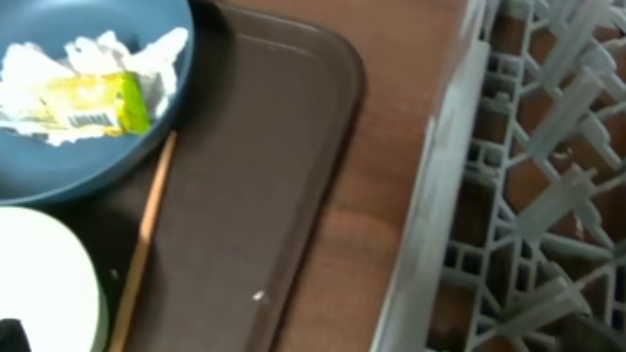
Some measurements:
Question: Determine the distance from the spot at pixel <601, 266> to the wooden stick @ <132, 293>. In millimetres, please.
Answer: 260 mm

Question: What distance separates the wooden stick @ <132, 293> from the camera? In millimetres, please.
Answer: 306 mm

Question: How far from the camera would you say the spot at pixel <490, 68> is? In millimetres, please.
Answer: 360 mm

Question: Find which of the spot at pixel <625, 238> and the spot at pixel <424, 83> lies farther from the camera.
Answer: the spot at pixel <424, 83>

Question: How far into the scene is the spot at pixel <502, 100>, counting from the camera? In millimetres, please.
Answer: 339 mm

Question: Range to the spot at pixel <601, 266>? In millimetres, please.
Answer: 297 mm

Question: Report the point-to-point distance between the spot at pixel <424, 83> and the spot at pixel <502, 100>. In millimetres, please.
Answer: 53 mm

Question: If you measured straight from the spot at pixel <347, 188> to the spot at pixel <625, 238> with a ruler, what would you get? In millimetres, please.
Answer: 160 mm

